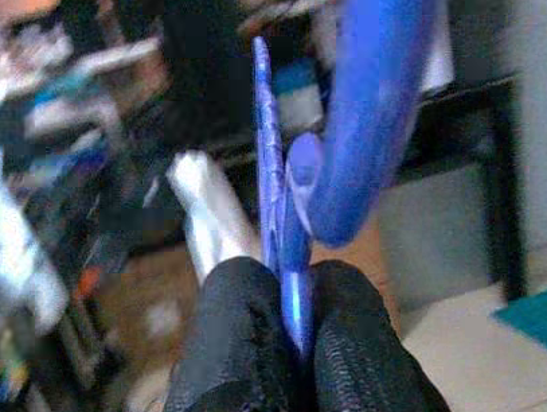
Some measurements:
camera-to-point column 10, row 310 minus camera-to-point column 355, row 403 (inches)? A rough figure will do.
Relative to point column 355, row 403, point column 10, row 310 is further back by 9 in.
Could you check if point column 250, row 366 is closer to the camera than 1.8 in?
No
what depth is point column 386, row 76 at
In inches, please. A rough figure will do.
Seen from the camera, point column 386, row 76 lies at a depth of 3 in.
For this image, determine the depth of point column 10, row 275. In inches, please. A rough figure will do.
The distance from the camera to point column 10, row 275 is 11 in.
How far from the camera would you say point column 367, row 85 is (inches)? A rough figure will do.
Measured from the camera, point column 367, row 85 is 3 in away.
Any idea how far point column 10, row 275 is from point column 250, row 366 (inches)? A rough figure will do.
The actual distance between point column 10, row 275 and point column 250, row 366 is close to 10 in.
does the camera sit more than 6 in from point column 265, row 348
No
